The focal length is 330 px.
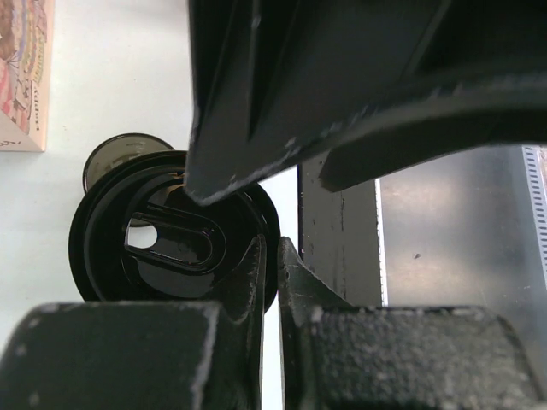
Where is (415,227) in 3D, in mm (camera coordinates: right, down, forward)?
(211, 30, 505)

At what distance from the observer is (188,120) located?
42.7cm

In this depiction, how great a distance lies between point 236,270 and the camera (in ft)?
0.347

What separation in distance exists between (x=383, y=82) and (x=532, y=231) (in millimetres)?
684

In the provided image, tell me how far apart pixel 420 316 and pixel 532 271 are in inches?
27.19

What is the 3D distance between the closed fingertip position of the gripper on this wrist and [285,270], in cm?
4.5

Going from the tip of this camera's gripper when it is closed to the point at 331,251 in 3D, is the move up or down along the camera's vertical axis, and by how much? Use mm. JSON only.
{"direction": "down", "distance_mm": 42}

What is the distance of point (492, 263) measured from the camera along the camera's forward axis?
21.35 inches

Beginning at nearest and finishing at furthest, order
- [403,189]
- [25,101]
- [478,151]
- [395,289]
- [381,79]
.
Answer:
[381,79] → [25,101] → [395,289] → [403,189] → [478,151]

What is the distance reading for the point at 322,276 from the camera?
17.30 inches

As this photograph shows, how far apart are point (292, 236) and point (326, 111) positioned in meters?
0.371

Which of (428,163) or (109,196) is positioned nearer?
(109,196)

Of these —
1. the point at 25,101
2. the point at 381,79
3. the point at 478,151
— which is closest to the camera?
the point at 381,79

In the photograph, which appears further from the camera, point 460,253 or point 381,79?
point 460,253

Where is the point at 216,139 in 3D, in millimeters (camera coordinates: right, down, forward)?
(-18, -21, 102)

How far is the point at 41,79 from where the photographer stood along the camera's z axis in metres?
0.356

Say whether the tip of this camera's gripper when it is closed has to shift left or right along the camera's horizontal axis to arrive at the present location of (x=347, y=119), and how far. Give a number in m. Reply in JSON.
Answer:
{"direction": "right", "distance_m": 0.017}

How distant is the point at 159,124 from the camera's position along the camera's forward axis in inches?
16.30

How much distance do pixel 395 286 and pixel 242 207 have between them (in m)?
0.389

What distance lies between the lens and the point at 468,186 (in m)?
0.561

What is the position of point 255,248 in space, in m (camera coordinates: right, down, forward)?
(-0.008, 0.016, 0.129)

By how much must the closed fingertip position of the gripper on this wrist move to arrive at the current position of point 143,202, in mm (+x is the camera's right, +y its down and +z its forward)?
(-57, -20, -2)

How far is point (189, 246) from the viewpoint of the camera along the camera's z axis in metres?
0.156

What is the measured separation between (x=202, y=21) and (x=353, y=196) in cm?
41.1

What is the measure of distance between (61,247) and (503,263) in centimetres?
64.1

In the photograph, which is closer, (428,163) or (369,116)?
(369,116)

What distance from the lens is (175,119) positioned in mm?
422
